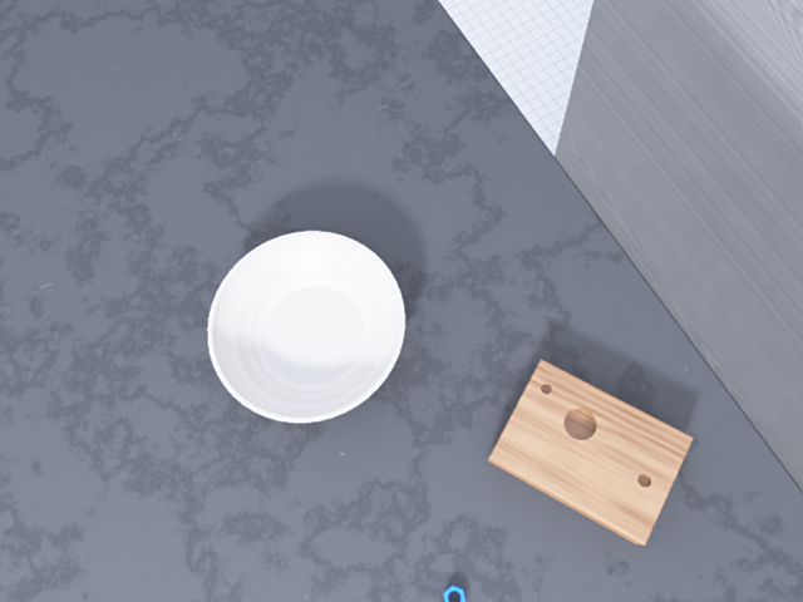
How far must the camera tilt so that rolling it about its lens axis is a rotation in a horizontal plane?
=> 19 degrees.
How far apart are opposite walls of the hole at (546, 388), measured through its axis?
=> 6 millimeters.
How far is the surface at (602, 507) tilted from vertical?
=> 90 degrees.
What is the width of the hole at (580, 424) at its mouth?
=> 16 millimeters.
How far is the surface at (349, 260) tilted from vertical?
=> 44 degrees.
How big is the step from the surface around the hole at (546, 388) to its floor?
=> 4 millimeters.
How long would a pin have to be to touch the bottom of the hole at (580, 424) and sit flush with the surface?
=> 8 millimeters.
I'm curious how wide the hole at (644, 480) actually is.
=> 7 millimeters.
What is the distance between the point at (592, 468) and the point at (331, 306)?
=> 164 millimeters.
